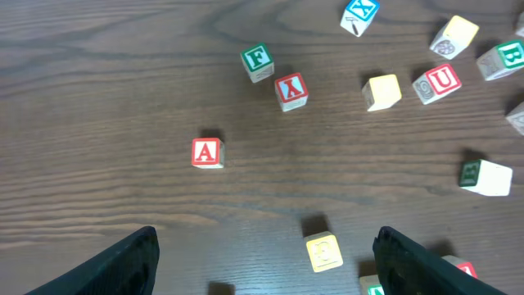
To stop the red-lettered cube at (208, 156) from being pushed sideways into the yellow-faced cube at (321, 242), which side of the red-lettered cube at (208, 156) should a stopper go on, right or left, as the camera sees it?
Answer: right
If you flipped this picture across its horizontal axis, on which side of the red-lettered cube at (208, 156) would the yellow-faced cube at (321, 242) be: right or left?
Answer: right
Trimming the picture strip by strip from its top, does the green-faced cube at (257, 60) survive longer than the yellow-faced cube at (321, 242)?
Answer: no
